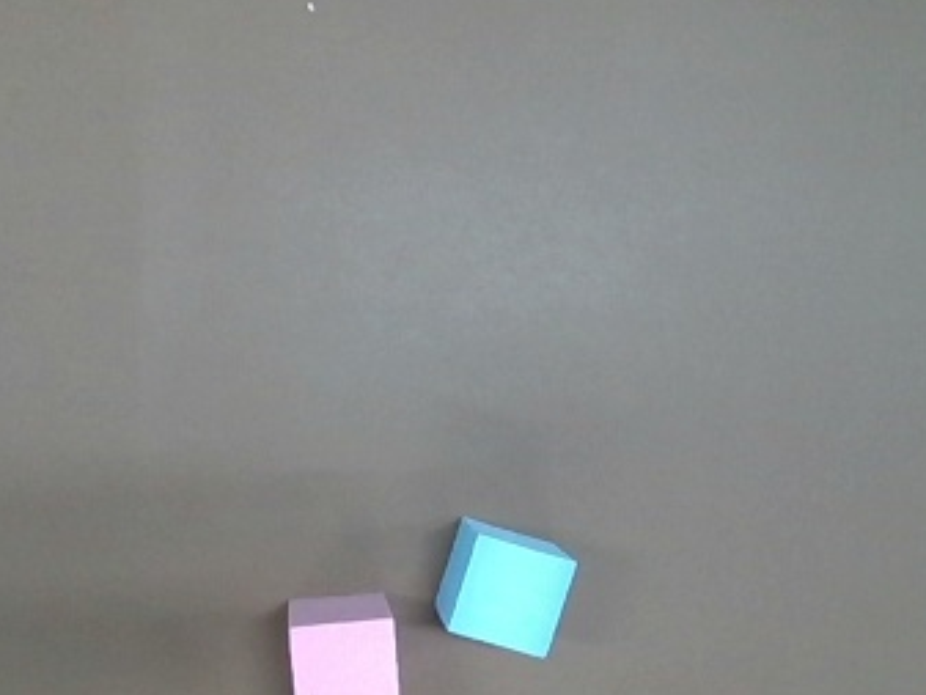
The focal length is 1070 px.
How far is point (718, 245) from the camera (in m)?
0.65
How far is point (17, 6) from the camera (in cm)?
62.7
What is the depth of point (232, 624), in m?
0.66
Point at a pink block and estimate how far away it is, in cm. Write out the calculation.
Position in the image: (344, 638)
Endpoints: (291, 664), (395, 656)
Size in pixels = sqrt((395 - 291)^2 + (664 - 656)^2) = 104 px
Actual size ≈ 5.9 cm
Distance from the camera = focal length * actual size / size in pixels = 1070 * 5.9 / 104 = 60.7 cm
